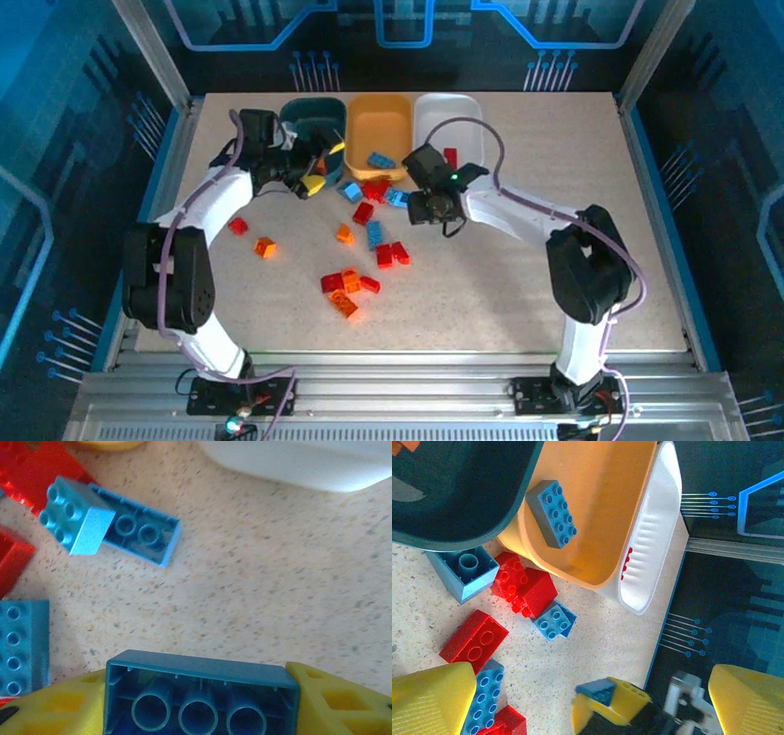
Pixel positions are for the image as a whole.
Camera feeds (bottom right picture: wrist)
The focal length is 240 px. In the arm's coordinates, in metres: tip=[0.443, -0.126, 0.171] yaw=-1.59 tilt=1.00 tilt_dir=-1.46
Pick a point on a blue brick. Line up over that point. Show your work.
Blue brick: pixel (551, 513)
Where the gripper would land: (416, 593)
Offset right in the picture ≈ 0.119 m
Offset up in the picture ≈ 0.051 m
Picture right, in the arm's axes = (cos(yaw), sin(yaw)) = (cos(-1.59), sin(-1.59)) = (-0.019, -1.000)
Picture up, in the arm's axes = (-sin(yaw), cos(yaw)) = (1.000, -0.019)
Move = offset right × picture right + offset up × picture up = 0.119 × (-0.019, -1.000) + 0.051 × (1.000, -0.019) = (0.049, -0.120) m
Goal = tip + move = (0.443, -0.126) + (0.049, -0.120) = (0.492, -0.246) m
Length of the move = √(0.049² + (-0.120)²) = 0.130 m
Lined up before the move (within 0.02 m)? 0.130 ≥ 0.02, so no
